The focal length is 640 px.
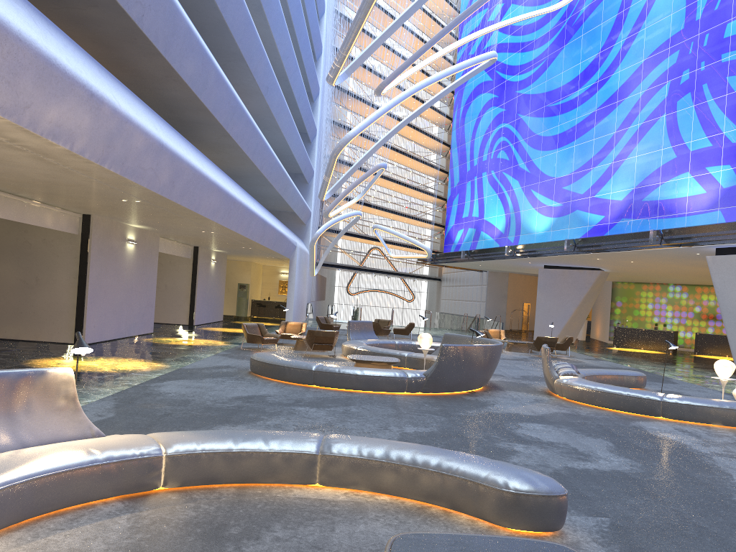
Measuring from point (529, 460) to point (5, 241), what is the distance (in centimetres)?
1511

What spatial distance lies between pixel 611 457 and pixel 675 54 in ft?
69.0

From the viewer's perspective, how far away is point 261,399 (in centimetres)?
1033

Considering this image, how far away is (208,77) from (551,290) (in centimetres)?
2435

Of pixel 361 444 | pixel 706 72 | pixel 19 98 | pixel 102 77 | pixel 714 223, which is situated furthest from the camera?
pixel 706 72

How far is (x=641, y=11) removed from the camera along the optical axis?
25595 millimetres

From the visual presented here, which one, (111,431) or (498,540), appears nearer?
(498,540)

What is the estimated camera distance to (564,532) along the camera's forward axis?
5.11 metres

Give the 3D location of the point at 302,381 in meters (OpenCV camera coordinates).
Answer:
(-1.24, 1.58, 12.03)

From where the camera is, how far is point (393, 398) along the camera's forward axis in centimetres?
1134

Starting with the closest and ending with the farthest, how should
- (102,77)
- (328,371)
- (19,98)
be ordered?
(19,98) < (102,77) < (328,371)

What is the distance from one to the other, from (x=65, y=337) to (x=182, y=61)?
8.25 meters

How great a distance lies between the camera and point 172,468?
5.39 meters

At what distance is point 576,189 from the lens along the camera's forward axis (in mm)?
28948

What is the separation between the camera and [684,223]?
74.5ft

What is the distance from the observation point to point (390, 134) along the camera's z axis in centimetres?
2899

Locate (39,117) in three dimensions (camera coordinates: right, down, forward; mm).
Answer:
(-3875, -2124, 7507)

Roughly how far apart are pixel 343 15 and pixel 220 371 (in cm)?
3972

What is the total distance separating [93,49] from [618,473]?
1325cm

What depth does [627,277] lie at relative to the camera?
36.1 m

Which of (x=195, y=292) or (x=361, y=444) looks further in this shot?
(x=195, y=292)

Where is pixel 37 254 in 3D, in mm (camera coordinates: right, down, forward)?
(-8686, -1149, 16753)
